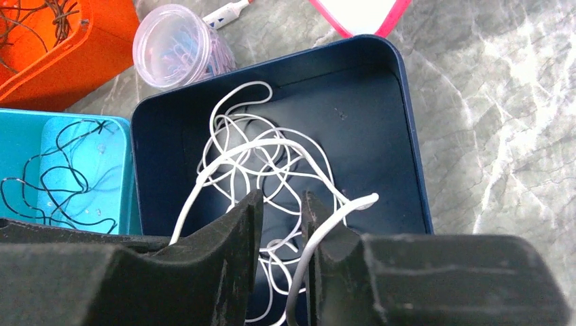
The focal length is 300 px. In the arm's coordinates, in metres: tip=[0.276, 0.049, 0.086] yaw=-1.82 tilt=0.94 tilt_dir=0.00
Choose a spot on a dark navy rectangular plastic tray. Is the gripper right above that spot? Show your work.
Dark navy rectangular plastic tray: at (341, 100)
Going straight down, the gripper lands at: (318, 189)
Gap right in the picture ≈ 0.017 m
Gap up in the picture ≈ 0.065 m
Picture right, in the arm's axes = (cos(yaw), sin(yaw)) = (cos(-1.82), sin(-1.82)) = (-0.247, -0.969)
Picture up, in the arm's axes = (-sin(yaw), cos(yaw)) = (0.969, -0.247)
Move = gap right × picture right + gap up × picture up = 0.017 × (-0.247, -0.969) + 0.065 × (0.969, -0.247) = (0.059, -0.033) m
New position = tip + move = (0.276, 0.049) + (0.059, -0.033) = (0.335, 0.016) m
Length of the move = √(0.059² + (-0.033)²) = 0.068 m
Lined up (within 0.02 m)? 0.068 ≥ 0.02, so no
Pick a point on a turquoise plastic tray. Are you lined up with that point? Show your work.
Turquoise plastic tray: at (98, 153)
Going straight down, the gripper lands at: (318, 189)
Gap right in the picture ≈ -0.223 m
Gap up in the picture ≈ 0.030 m
Picture right, in the arm's axes = (cos(yaw), sin(yaw)) = (cos(-1.82), sin(-1.82)) = (-0.247, -0.969)
Picture up, in the arm's axes = (-sin(yaw), cos(yaw)) = (0.969, -0.247)
Move = gap right × picture right + gap up × picture up = -0.223 × (-0.247, -0.969) + 0.030 × (0.969, -0.247) = (0.084, 0.209) m
New position = tip + move = (0.276, 0.049) + (0.084, 0.209) = (0.360, 0.258) m
Length of the move = √(0.084² + 0.209²) = 0.225 m
Lined up (within 0.02 m)? 0.225 ≥ 0.02, so no
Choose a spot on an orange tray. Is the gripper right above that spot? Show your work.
Orange tray: at (60, 74)
Going straight down, the gripper lands at: (318, 189)
Gap right in the picture ≈ -0.221 m
Gap up in the picture ≈ 0.098 m
Picture right, in the arm's axes = (cos(yaw), sin(yaw)) = (cos(-1.82), sin(-1.82)) = (-0.247, -0.969)
Picture up, in the arm's axes = (-sin(yaw), cos(yaw)) = (0.969, -0.247)
Move = gap right × picture right + gap up × picture up = -0.221 × (-0.247, -0.969) + 0.098 × (0.969, -0.247) = (0.150, 0.190) m
New position = tip + move = (0.276, 0.049) + (0.150, 0.190) = (0.426, 0.239) m
Length of the move = √(0.150² + 0.190²) = 0.242 m
Lined up (within 0.02 m)? 0.242 ≥ 0.02, so no
